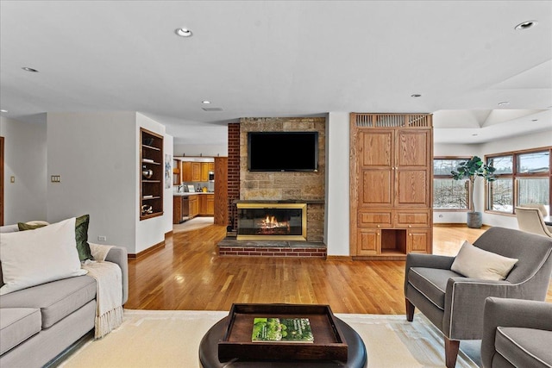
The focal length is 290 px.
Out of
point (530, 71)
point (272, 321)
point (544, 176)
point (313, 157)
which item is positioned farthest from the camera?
point (544, 176)

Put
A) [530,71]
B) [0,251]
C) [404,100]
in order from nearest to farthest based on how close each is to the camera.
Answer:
[0,251], [530,71], [404,100]

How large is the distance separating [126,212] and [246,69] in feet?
10.7

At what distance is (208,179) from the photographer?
416 inches

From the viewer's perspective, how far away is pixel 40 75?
3176 millimetres

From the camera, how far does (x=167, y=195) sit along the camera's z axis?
6.69m

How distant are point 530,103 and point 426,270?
11.8 ft

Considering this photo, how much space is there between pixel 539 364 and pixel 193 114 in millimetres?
4909

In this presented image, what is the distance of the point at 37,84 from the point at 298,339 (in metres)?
4.09

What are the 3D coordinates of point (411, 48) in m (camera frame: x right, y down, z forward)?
(1.17, -1.17, 2.52)

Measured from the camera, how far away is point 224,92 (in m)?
3.77

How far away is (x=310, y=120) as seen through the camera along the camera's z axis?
5.33m

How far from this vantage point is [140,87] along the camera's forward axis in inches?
140

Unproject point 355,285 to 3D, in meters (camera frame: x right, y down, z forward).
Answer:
(0.99, 1.26, 3.62)

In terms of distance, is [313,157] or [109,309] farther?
[313,157]

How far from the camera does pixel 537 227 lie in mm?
4395

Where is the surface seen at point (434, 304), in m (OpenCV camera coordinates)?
(1.17, 0.89, 2.16)

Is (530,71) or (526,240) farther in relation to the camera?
(530,71)

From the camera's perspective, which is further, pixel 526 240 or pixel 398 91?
pixel 398 91

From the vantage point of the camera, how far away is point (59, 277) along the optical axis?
218 cm

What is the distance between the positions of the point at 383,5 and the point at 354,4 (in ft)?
0.61

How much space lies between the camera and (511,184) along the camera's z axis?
26.0ft

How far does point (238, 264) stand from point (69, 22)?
11.5ft
